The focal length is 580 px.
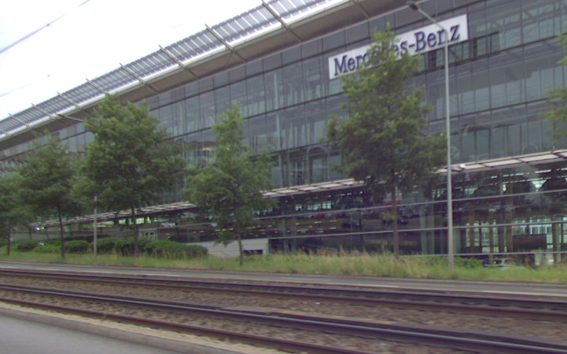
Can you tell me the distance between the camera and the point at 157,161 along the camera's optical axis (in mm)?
42272

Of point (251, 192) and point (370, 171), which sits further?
point (251, 192)

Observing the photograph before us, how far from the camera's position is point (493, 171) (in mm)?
37256

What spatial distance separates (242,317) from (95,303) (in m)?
5.96

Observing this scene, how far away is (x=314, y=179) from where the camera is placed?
50.7m

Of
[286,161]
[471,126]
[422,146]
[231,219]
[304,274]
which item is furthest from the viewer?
[286,161]

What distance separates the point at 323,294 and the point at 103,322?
515 cm

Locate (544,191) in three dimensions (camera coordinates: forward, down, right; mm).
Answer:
(34474, 809, 16339)

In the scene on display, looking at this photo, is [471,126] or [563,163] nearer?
[563,163]

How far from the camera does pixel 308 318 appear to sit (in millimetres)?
10743

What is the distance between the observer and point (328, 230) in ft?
158

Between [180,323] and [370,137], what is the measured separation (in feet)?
53.9

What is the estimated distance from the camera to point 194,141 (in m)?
65.7

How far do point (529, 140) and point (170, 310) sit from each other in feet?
96.5

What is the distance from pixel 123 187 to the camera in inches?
1756

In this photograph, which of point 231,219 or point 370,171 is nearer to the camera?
point 370,171

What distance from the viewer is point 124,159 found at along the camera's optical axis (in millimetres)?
47260

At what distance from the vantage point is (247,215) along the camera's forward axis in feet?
115

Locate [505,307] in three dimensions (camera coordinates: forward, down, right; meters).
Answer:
(10.55, 2.44, 4.27)

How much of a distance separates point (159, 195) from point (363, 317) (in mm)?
35387

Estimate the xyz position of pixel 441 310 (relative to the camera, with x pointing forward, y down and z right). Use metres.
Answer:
(10.19, 2.37, 2.89)

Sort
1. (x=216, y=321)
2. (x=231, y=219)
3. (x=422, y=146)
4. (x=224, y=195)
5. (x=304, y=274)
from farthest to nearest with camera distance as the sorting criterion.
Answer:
(x=231, y=219)
(x=224, y=195)
(x=304, y=274)
(x=422, y=146)
(x=216, y=321)

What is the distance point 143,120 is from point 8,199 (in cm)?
1625
